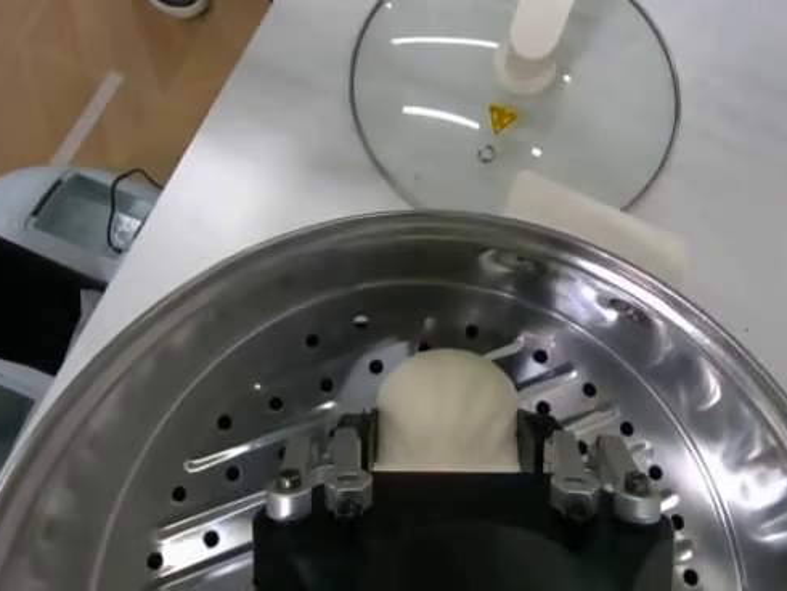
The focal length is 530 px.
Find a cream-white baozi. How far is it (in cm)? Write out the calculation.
Position in the image: (450, 410)
Edge pixels: (378, 410), (516, 410)
Apparent size = 516 − 378 = 138 px
Actual size ≈ 6.2 cm
Depth = focal length × actual size ÷ apparent size = 530 × 6.2 ÷ 138 = 23.8 cm
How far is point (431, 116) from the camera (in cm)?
44.1
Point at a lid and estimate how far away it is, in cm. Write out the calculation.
Position in the image: (431, 98)
Edge pixels: (352, 106), (678, 106)
Apparent size = 678 − 352 = 326 px
Actual size ≈ 28.1 cm
Depth = focal length × actual size ÷ apparent size = 530 × 28.1 ÷ 326 = 45.7 cm
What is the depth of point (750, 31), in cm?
47.8
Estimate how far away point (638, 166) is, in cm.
44.0
